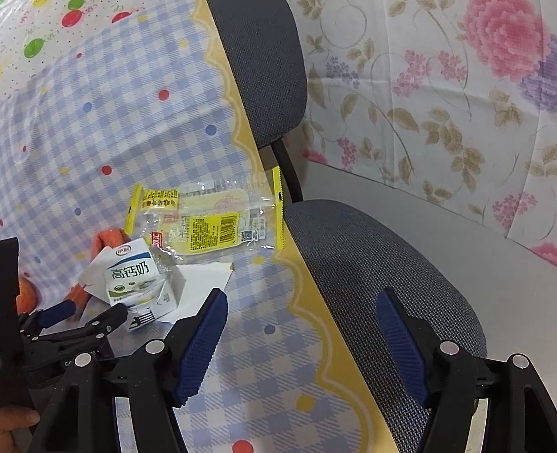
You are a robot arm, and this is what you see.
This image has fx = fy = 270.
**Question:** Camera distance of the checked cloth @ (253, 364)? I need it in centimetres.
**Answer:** 19 cm, roughly.

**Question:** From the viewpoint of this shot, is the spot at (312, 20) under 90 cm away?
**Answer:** yes

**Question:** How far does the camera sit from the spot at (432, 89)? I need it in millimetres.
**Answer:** 275 mm or so.

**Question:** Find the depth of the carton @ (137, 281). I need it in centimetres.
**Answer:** About 26 cm from the camera.

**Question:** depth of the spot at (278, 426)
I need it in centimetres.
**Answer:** 15 cm from the camera.

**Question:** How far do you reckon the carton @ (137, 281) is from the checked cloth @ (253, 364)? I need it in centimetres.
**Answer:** About 15 cm.

